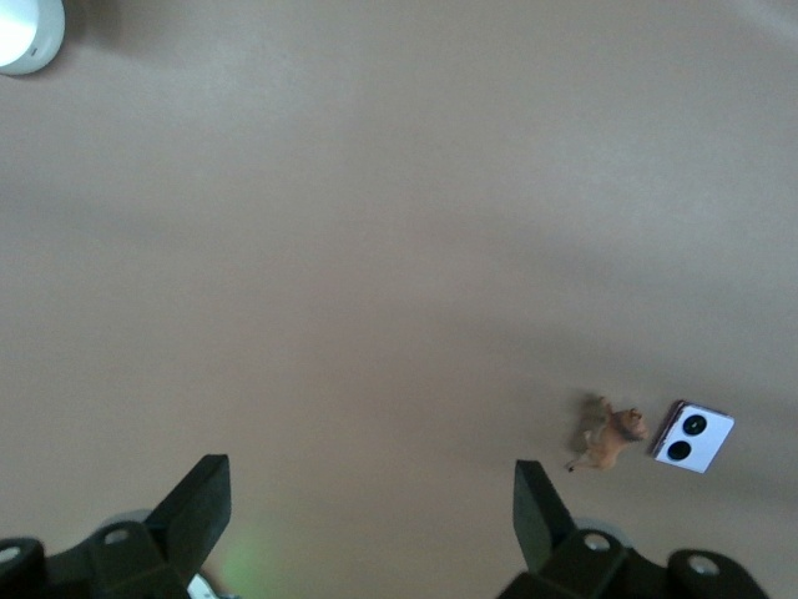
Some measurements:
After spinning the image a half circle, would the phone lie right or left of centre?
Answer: left
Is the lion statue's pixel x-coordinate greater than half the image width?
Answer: yes
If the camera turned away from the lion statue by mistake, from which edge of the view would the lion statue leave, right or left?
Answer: right
